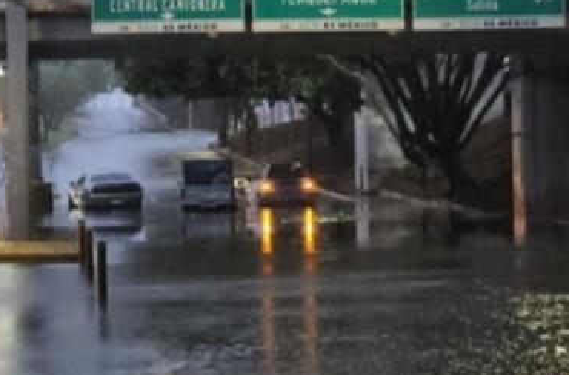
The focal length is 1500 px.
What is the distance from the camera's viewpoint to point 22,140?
33.9 metres

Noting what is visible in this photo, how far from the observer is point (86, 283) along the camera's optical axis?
24107mm

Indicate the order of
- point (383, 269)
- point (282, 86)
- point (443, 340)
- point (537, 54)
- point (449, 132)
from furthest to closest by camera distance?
1. point (282, 86)
2. point (449, 132)
3. point (537, 54)
4. point (383, 269)
5. point (443, 340)

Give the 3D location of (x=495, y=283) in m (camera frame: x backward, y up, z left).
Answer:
(-22.45, -1.44, -3.17)

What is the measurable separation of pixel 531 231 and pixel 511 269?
37.8 ft

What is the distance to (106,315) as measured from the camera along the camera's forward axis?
19.1m

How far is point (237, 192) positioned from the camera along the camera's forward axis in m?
57.4

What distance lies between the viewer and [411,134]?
163 feet

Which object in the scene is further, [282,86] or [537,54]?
[282,86]

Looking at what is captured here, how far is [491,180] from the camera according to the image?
51019 mm

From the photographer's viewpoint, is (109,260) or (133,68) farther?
(133,68)

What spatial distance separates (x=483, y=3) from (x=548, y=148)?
9.30 meters

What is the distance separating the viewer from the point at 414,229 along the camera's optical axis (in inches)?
1465

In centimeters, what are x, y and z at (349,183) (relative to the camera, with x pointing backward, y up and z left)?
(-6251, 16, -273)

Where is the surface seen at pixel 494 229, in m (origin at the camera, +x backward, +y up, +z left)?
(-37.09, -1.05, -5.20)

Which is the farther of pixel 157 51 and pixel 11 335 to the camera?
pixel 157 51

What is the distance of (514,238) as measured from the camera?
3341 cm

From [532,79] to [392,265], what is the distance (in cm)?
1666

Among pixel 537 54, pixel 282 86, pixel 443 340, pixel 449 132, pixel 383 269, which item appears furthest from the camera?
pixel 282 86

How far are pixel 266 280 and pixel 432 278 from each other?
2.65 m

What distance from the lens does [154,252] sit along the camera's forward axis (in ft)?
103

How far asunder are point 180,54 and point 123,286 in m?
15.8

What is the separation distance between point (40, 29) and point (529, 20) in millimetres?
10923
